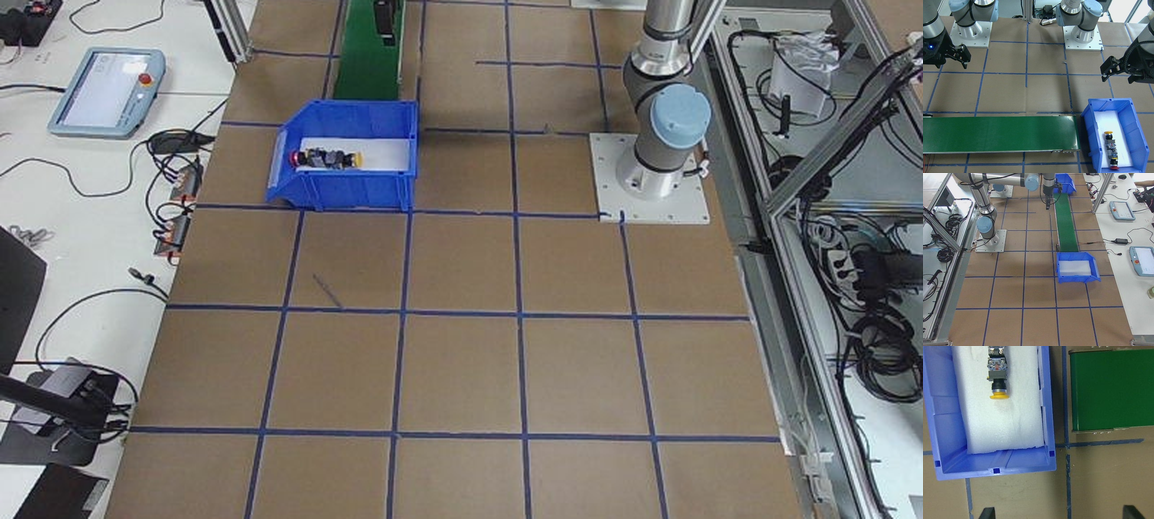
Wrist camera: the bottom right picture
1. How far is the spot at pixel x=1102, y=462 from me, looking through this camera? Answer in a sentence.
Seen from the camera, the spot at pixel x=1102, y=462 lies at a depth of 49.7 centimetres.
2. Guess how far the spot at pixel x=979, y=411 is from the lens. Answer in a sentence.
Seen from the camera, the spot at pixel x=979, y=411 lies at a depth of 43.8 centimetres.
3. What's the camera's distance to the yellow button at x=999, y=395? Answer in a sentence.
From where the picture was taken, the yellow button at x=999, y=395 is about 41.1 centimetres away.
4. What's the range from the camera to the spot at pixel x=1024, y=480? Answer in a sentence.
The spot at pixel x=1024, y=480 appears at a camera distance of 49.7 centimetres.
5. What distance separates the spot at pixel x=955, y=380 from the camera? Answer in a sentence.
The distance from the camera to the spot at pixel x=955, y=380 is 43.0 centimetres.
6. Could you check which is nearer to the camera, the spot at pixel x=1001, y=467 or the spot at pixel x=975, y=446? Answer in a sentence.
When the spot at pixel x=1001, y=467 and the spot at pixel x=975, y=446 are compared by distance to the camera, the closer is the spot at pixel x=1001, y=467.
